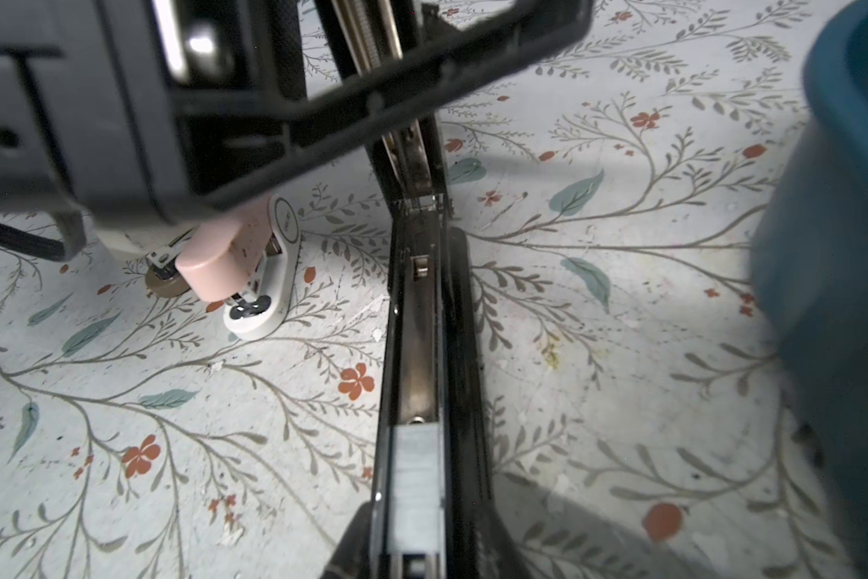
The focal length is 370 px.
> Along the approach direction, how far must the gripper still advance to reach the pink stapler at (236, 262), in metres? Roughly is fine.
0.07 metres
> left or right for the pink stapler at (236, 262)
left
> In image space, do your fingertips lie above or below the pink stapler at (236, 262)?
below
